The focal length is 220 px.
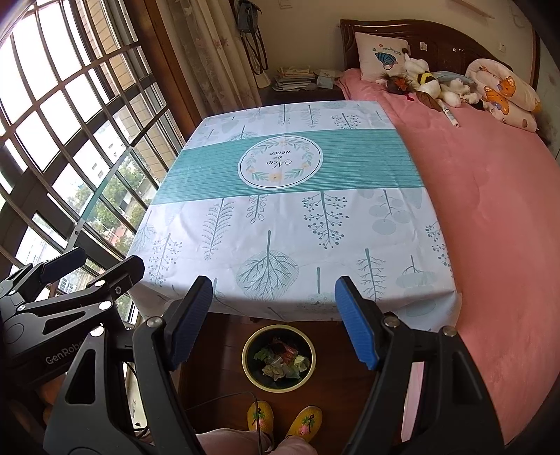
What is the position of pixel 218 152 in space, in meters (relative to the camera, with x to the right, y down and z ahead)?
(-0.162, -0.192, 0.588)

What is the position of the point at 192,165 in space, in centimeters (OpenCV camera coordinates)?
(-23.6, -15.6, 58.2)

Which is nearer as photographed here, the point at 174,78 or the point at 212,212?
the point at 212,212

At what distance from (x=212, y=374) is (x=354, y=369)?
632 millimetres

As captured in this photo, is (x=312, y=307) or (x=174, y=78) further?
(x=174, y=78)

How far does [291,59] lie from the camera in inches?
50.47

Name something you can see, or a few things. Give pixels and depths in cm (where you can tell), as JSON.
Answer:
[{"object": "pink bed", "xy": [490, 217]}, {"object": "table", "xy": [291, 217], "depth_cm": 40.0}, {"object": "round bin", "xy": [279, 357], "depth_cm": 69.4}]

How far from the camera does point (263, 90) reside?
1.242 metres

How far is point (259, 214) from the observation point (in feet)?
1.380

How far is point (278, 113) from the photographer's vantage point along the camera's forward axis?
0.661 m

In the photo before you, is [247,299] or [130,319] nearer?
[247,299]

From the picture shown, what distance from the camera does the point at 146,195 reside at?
818 millimetres

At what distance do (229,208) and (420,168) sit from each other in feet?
1.998

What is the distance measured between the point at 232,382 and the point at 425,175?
1.120 metres

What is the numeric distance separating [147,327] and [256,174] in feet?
1.467

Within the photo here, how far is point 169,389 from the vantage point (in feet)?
0.152

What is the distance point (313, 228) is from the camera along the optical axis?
376mm

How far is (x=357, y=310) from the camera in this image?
0.089 meters
